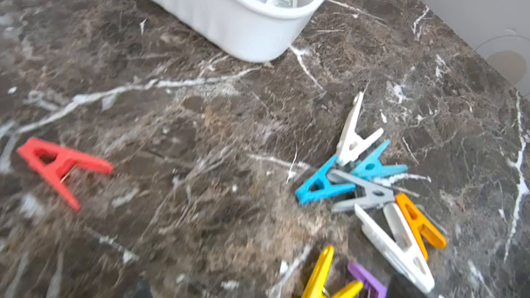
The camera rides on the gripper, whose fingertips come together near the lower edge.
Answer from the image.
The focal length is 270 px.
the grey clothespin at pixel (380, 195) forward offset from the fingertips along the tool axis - 11cm.
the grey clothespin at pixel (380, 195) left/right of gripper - Right.
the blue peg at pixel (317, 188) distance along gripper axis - 11cm.
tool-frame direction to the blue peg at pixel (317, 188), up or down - Down.
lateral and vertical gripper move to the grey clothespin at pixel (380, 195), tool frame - 9cm right; 5cm down.
